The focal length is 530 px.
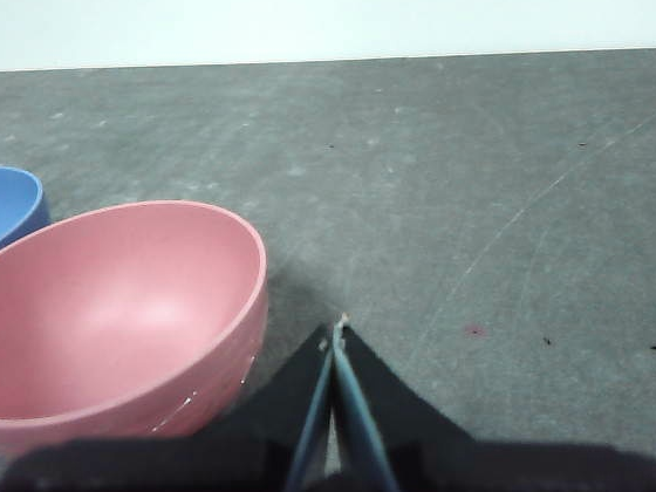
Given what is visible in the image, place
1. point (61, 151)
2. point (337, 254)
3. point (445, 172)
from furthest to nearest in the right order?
point (61, 151) > point (445, 172) > point (337, 254)

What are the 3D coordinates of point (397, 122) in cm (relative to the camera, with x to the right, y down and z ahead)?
(7.2, -12.7, 54.0)

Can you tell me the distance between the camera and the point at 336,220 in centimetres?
39.8

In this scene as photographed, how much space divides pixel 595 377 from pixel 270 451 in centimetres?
24.3

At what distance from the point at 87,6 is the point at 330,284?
0.68 metres

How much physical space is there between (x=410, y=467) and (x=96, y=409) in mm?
144

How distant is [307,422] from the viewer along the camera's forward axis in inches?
3.48

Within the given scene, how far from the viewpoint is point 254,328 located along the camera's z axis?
227 millimetres

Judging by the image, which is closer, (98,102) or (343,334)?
(343,334)

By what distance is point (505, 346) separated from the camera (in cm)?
28.1

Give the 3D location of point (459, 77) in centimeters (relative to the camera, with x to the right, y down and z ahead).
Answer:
(15.8, -20.2, 63.0)

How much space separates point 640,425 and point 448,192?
0.22 meters

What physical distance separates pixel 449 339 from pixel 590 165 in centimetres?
23.1

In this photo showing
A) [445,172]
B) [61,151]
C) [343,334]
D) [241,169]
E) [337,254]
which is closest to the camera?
[343,334]

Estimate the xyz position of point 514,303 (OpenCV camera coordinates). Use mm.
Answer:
(108, 34, 305)

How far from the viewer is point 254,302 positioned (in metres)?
0.22

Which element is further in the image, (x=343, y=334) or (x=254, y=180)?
(x=254, y=180)

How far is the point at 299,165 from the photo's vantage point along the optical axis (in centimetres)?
48.0

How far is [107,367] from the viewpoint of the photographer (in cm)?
28.6

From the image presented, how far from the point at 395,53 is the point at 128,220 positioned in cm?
54.2

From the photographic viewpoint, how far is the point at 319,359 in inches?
4.27

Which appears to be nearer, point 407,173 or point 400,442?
point 400,442

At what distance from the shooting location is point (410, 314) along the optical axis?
1.009 feet
